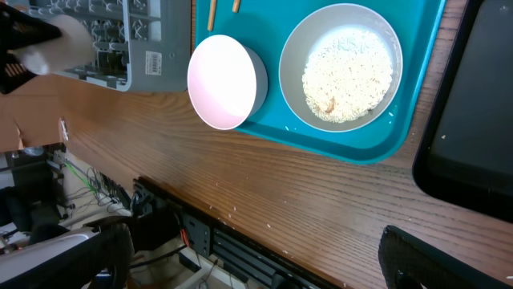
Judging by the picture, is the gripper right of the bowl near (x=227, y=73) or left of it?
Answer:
Right
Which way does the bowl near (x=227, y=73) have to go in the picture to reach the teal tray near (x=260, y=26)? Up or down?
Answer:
Up
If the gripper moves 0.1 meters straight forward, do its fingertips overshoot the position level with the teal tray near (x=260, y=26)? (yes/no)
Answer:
No
